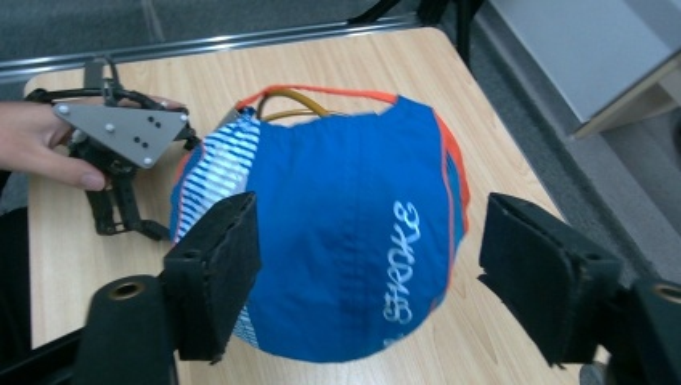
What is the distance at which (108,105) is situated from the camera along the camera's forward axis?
0.911 feet

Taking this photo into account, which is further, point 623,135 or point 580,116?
point 623,135

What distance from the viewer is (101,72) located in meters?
0.435

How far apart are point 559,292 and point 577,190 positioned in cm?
145.3

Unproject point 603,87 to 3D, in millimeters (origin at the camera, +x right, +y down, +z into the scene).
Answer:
(932, -375, 1220)

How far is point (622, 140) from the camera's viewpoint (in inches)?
55.67

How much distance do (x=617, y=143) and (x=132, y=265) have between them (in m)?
1.727

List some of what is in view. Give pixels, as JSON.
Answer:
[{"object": "cap", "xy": [346, 241]}]

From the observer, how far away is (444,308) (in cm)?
38.0

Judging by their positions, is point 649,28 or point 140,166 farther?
point 649,28

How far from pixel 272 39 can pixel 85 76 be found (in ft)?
3.292

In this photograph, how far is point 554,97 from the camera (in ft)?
4.504

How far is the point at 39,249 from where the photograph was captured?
337 mm

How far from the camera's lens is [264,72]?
0.479 meters

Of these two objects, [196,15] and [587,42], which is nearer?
[587,42]

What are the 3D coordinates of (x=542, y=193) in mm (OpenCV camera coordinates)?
(278, 0, 474)

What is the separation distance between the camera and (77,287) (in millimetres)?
329

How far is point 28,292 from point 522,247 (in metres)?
0.467
